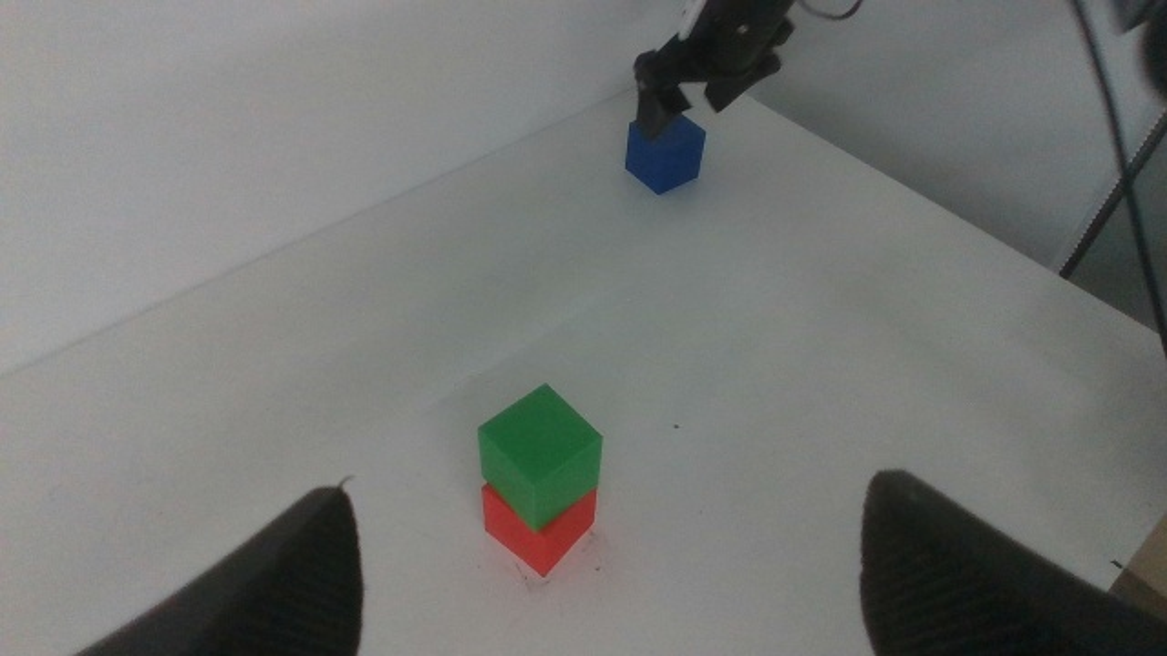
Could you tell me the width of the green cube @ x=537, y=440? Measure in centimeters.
6.5 cm or so.
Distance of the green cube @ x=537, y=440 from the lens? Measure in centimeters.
Roughly 45.2 cm from the viewpoint.
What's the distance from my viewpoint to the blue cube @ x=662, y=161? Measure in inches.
It's roughly 28.9 in from the lens.
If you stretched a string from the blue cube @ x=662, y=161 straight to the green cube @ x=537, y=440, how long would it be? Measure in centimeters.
It comes to 36.6 cm.
